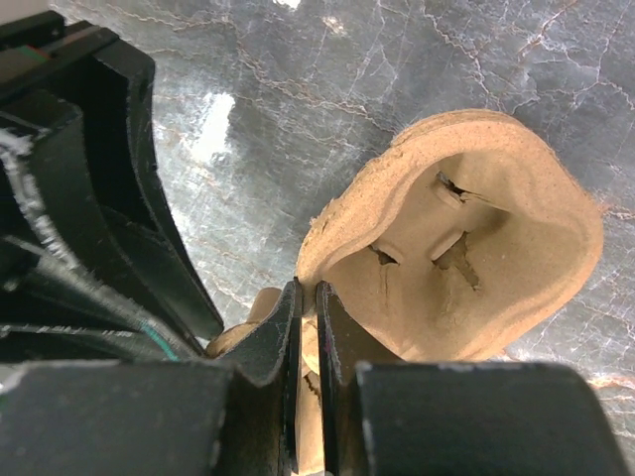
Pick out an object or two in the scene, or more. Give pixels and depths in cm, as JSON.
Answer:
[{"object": "table", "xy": [298, 89], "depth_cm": 20.5}]

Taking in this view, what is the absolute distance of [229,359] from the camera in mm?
80

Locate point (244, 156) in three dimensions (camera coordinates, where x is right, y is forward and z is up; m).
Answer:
(-0.042, 0.230, 0.049)

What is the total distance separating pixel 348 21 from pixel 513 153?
109mm

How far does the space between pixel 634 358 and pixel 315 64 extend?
0.238 meters

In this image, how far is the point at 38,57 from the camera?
0.313 feet

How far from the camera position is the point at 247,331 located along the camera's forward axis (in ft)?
0.523

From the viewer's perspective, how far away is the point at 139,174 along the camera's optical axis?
0.134 metres

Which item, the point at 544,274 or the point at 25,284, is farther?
the point at 544,274

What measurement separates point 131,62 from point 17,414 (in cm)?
11.5

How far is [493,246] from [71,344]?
0.560 feet

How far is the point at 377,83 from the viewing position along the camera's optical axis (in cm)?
19.3

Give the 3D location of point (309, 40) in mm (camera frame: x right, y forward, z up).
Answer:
(-3, 193, 99)

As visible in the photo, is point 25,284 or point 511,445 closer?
point 511,445

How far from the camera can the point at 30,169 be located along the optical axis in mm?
78

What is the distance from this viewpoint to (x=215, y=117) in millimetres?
225

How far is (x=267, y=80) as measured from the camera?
0.679ft

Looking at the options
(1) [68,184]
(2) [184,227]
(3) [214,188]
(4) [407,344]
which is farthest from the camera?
(2) [184,227]
